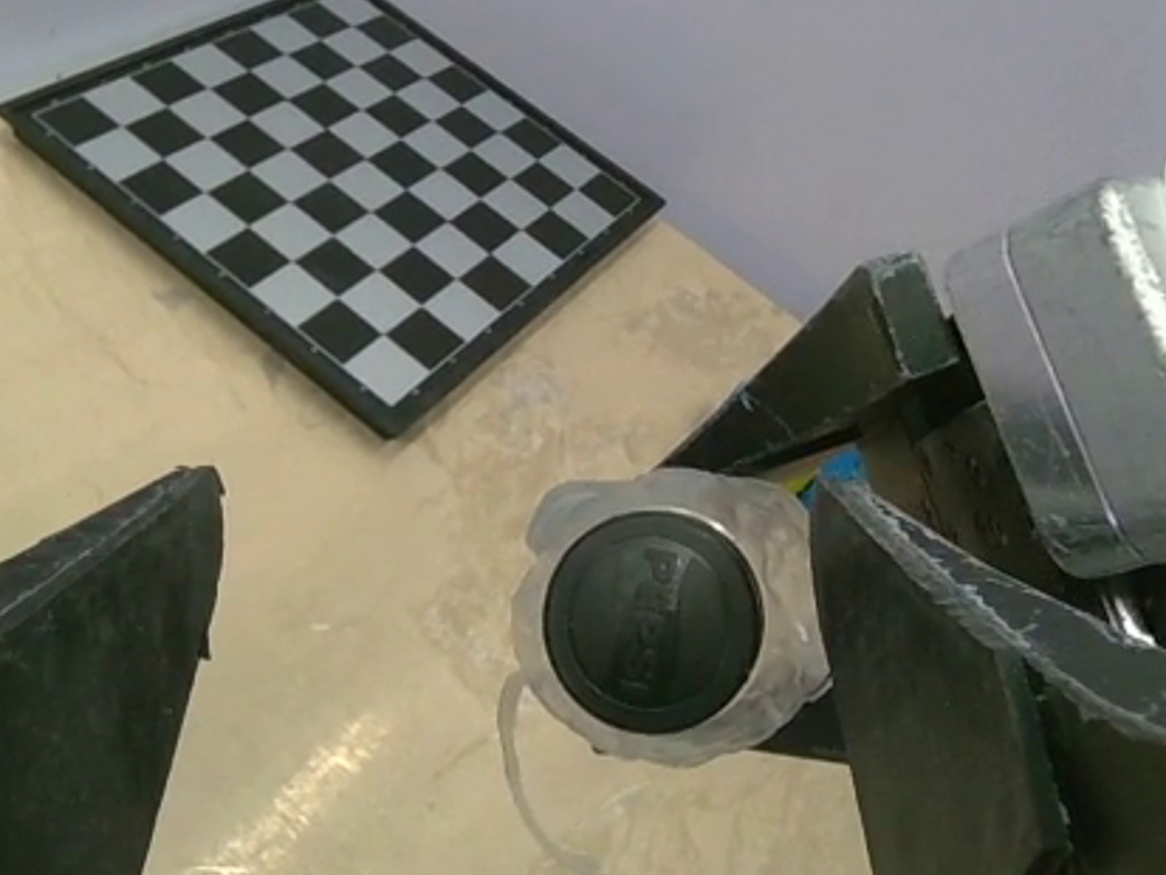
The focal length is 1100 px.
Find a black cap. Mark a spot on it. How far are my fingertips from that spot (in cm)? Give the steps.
Where the fingertips would meet: pixel (513, 501), depth: about 14.8 cm
Black cap: pixel (653, 608), depth: about 14.8 cm
Forward = object depth - fingertip depth = 14.8 - 14.8 = 0.0 cm
Right of the fingertips: about 1.9 cm
Down from the fingertips: about 1.4 cm
Total distance = sqrt(forward^2 + right^2 + down^2) = sqrt(0.0^2 + 1.9^2 + 1.4^2) = 2.4 cm
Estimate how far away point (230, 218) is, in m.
0.650
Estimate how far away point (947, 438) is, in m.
0.195
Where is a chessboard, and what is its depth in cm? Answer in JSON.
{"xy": [309, 153], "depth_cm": 71.0}
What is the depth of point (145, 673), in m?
0.121
